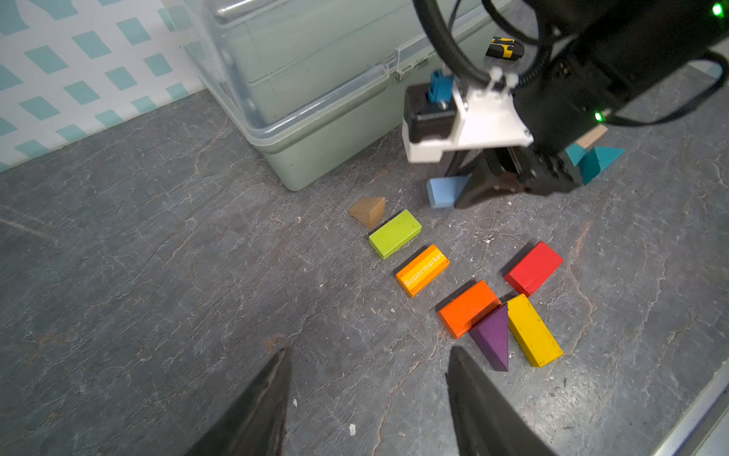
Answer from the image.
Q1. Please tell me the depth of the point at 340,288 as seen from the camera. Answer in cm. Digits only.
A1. 29.5

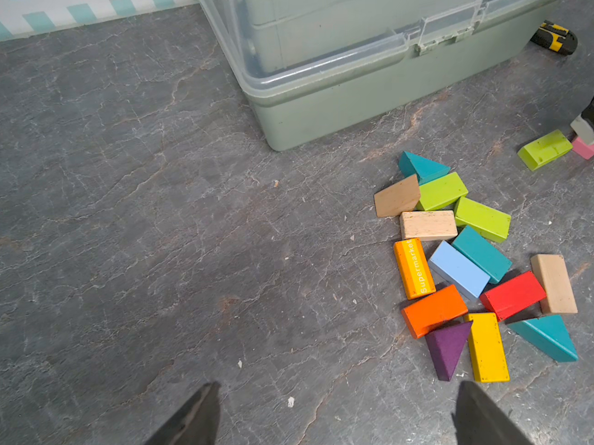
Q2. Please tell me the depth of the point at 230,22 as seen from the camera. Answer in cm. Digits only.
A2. 28.3

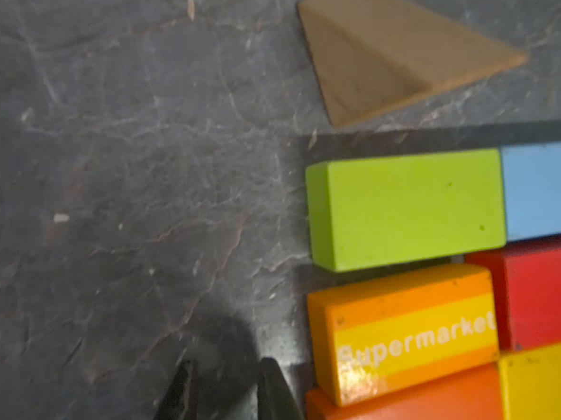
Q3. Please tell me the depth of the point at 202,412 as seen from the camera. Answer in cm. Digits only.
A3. 9.6

